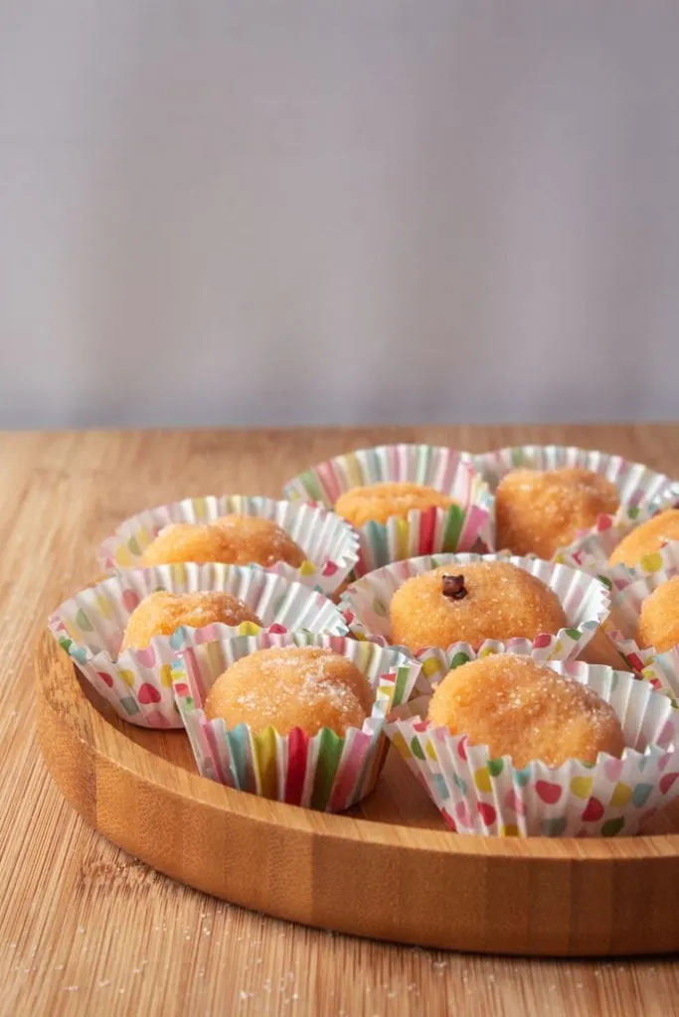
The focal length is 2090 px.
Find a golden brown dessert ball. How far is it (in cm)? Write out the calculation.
Location: (526, 711)
Edge pixels: (436, 690), (622, 735)
Size in the image = sqrt((622 - 436)**2 + (735 - 690)**2) = 191 px
Real size ~ 3.2 cm
Distance from the camera = focal length * real size / size in the image = 2090 * 3.2 / 191 = 35.0 cm
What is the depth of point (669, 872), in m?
0.329
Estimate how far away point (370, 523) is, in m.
0.454
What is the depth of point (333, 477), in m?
0.504
